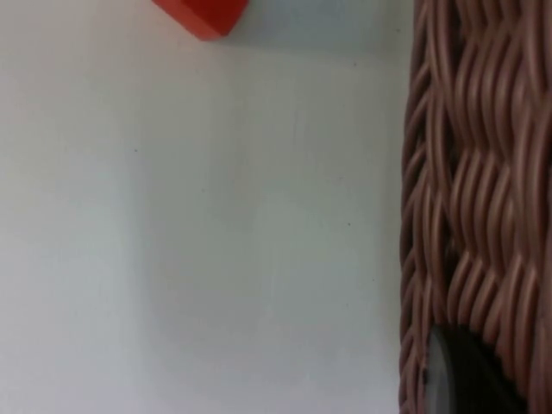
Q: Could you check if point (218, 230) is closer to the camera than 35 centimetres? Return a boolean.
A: true
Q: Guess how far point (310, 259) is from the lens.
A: about 23.8 centimetres
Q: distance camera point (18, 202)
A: about 18.8 centimetres
